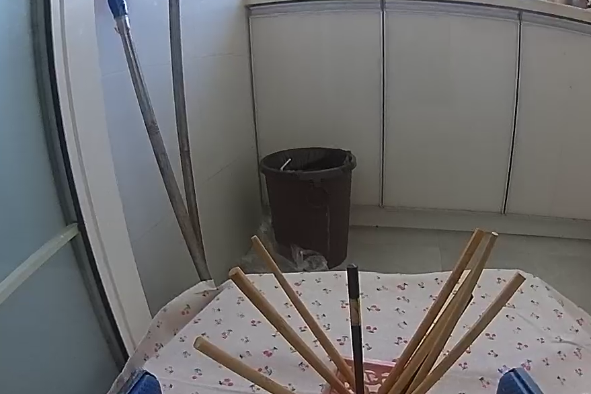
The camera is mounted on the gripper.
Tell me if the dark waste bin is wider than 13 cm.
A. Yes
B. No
A
